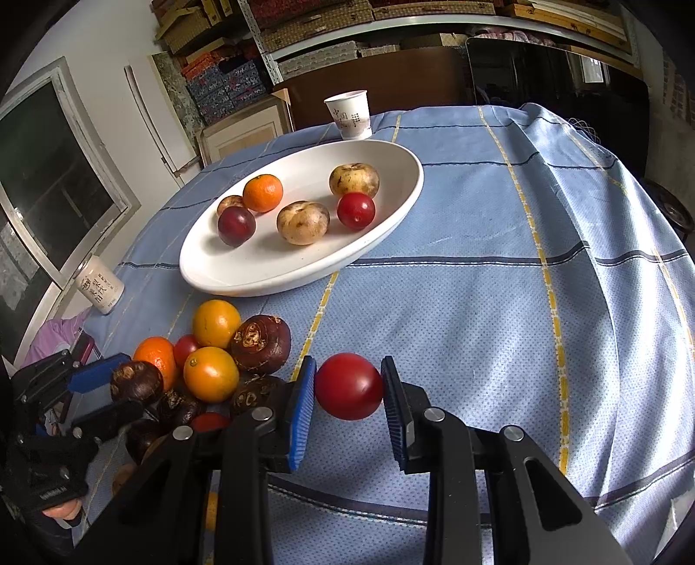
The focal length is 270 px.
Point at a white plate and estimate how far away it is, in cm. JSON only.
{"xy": [266, 265], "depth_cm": 22.5}
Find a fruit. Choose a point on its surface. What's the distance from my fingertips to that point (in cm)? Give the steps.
Where the fingertips would meet: at (351, 370), depth: about 12.9 cm
Fruit: at (348, 387), depth: about 10.9 cm
Forward = object depth - fingertip depth = 10.9 - 12.9 = -2.0 cm
Right of the fingertips: about -0.1 cm
Down from the fingertips: about 0.2 cm
Straight-line distance = sqrt(forward^2 + right^2 + down^2) = sqrt((-2.0)^2 + (-0.1)^2 + 0.2^2) = 2.0 cm
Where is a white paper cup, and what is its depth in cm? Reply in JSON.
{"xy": [348, 108], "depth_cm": 35.3}
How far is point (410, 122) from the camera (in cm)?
39.8
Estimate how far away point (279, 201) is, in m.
0.286
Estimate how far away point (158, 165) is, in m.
1.091
